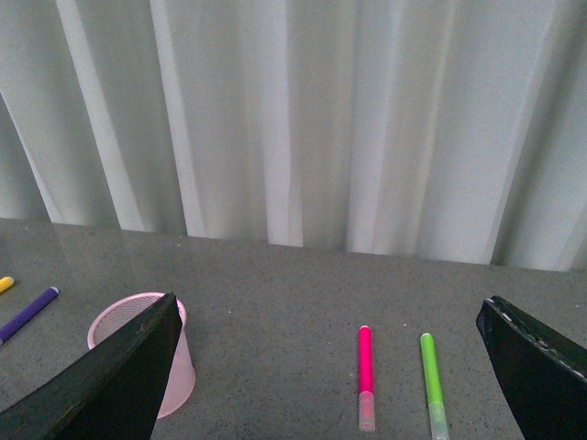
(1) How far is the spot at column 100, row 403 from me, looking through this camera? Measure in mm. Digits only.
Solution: 67
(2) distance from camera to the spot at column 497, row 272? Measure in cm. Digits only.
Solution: 58.2
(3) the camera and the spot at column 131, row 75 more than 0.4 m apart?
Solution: yes
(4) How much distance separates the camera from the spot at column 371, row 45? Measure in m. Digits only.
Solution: 0.494
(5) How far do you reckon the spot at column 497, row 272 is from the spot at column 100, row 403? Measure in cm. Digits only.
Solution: 63.2
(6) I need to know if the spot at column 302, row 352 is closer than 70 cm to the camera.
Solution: yes
